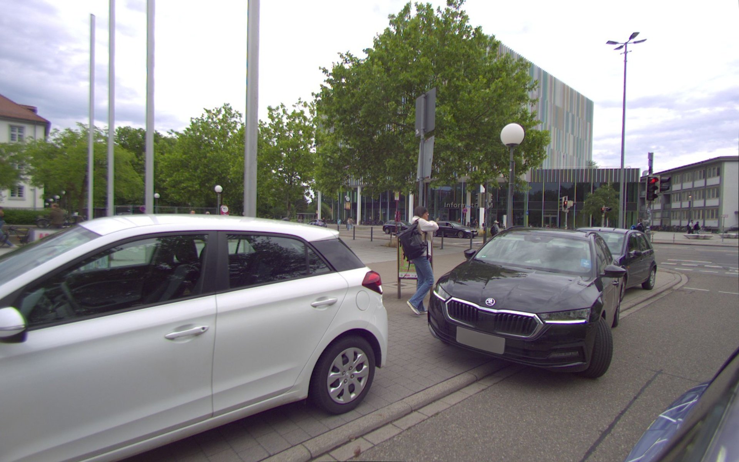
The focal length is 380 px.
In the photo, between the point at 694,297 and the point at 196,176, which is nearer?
the point at 694,297

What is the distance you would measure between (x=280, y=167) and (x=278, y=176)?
36.8 inches

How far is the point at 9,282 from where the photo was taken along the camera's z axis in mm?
1788

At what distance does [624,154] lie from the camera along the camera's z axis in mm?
27847

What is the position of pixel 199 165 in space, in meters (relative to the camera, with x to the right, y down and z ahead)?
(-15.15, -5.39, 35.11)

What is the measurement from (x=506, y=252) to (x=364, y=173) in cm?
1274

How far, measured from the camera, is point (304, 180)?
2762 centimetres

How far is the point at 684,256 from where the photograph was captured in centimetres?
1773

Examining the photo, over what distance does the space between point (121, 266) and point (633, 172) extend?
246 ft

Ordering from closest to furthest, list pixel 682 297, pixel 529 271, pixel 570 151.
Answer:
pixel 529 271
pixel 682 297
pixel 570 151

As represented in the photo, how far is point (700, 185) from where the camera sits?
210 feet

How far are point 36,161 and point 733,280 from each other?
3009cm

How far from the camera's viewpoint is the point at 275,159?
2981 cm

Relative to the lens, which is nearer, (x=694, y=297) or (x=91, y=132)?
(x=694, y=297)

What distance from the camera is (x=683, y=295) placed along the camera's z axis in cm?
868

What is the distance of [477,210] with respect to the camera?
6855cm

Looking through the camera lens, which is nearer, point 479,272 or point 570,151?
point 479,272

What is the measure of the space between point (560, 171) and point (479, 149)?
5716 centimetres

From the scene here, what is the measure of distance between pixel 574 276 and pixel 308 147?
23.8 m

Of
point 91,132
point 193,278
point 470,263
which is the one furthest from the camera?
point 91,132

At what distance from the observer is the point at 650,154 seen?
12618 mm

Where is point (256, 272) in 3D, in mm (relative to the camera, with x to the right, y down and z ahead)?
(-1079, 443, 3823)

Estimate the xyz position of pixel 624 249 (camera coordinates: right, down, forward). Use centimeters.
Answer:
(558, 46, 818)
